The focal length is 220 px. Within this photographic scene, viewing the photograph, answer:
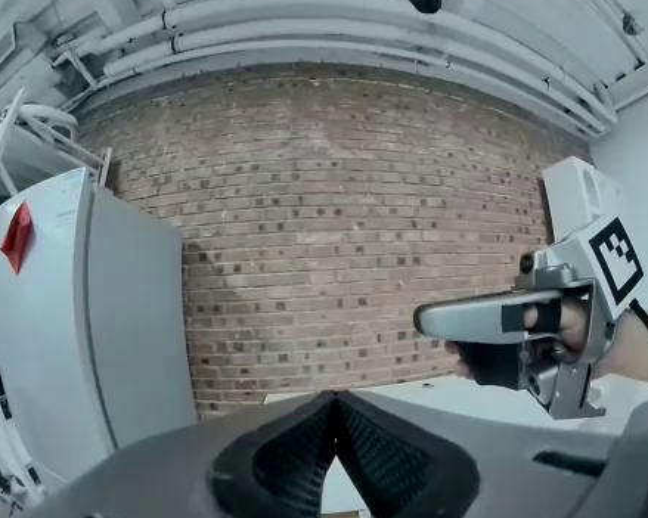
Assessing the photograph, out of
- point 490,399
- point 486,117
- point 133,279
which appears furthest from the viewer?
point 486,117

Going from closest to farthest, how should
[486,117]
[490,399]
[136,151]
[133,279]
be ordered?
[133,279] < [490,399] < [136,151] < [486,117]

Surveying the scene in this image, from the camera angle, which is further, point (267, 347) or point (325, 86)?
point (325, 86)

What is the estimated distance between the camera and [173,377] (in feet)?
2.29

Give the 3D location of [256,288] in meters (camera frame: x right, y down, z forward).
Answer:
(-0.301, 0.128, 0.955)

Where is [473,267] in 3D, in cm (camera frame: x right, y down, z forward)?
(78.7, 3.4, 104.5)

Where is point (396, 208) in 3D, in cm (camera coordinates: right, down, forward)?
(34.9, -24.8, 104.8)

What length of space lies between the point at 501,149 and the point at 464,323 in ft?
5.43

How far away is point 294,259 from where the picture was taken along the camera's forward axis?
98.4 cm

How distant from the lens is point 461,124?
115.6 centimetres

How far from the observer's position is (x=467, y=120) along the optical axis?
116.7 centimetres

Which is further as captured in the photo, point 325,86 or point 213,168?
point 325,86

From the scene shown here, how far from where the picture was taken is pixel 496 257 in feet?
3.50

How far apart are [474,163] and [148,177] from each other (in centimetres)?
180.6

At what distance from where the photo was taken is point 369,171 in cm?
106.1

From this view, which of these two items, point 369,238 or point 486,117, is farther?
point 486,117

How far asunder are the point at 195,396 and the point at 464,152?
195.0cm

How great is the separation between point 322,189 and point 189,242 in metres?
0.67

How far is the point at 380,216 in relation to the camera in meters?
1.04

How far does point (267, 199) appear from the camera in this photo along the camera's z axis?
3.304 ft

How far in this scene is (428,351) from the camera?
3.198 ft

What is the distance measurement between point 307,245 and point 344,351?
51.1cm

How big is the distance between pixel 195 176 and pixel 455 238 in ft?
4.41
